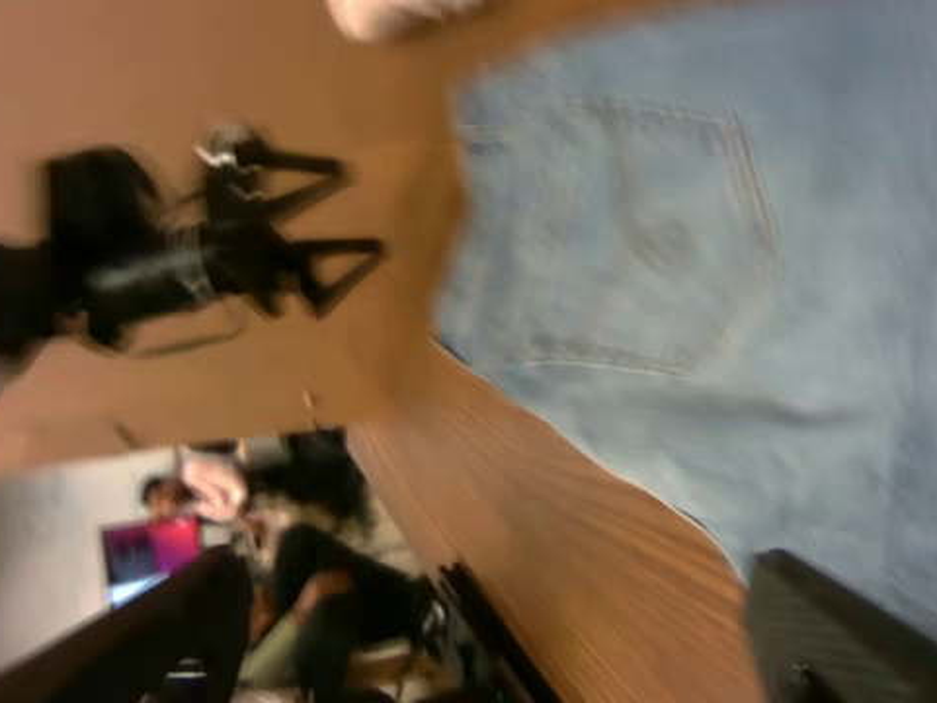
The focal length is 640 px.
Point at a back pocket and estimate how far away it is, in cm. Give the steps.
Location: (656, 245)
Edges: (641, 370), (669, 112)
Apparent size = √((669 − 641)² + (370 − 112)²) = 260 px
Actual size ≈ 12.1 cm
Depth = focal length × actual size / apparent size = 640 × 12.1 / 260 = 29.8 cm
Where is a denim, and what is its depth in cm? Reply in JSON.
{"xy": [787, 280], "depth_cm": 25.0}
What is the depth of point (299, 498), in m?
3.31
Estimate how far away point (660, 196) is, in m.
0.29
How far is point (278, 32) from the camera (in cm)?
75.2
